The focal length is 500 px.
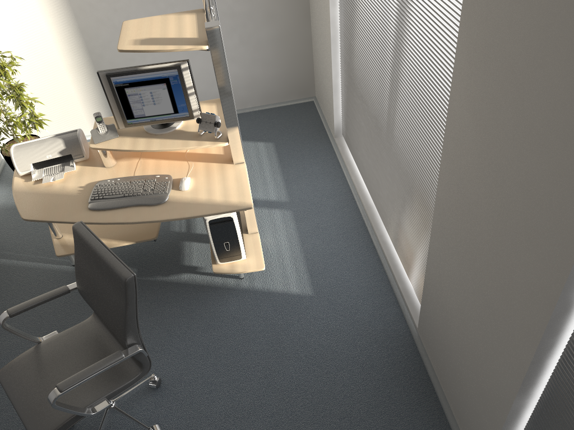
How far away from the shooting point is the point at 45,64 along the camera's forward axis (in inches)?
168

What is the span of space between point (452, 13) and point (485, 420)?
162cm

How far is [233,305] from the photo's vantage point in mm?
3123

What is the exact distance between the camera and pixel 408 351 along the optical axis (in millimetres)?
2769

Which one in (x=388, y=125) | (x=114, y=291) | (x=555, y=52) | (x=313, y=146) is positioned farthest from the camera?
(x=313, y=146)

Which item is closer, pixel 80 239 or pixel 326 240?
pixel 80 239

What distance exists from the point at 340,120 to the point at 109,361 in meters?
2.82

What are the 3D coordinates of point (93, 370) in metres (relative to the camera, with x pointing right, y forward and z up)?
(-0.78, 2.00, -0.63)

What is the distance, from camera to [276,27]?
439 cm

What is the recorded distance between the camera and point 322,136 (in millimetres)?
4415

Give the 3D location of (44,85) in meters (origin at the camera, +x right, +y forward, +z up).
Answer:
(-2.14, 4.39, 1.14)

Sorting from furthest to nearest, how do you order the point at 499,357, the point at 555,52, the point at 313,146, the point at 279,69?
the point at 279,69 → the point at 313,146 → the point at 499,357 → the point at 555,52

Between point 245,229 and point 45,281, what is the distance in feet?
4.68

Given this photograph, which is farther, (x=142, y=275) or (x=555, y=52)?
(x=142, y=275)

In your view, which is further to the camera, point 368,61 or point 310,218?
point 310,218

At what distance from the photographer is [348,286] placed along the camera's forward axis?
3.15 metres

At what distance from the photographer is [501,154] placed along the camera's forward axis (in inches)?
60.1

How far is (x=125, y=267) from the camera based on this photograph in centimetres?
201

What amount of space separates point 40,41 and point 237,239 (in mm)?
2598

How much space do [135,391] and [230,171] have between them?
133 centimetres

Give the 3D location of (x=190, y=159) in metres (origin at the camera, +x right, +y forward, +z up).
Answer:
(-0.60, 3.07, 0.34)

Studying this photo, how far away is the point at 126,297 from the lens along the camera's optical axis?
6.57 ft

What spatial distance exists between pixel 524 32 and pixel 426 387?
75.1 inches
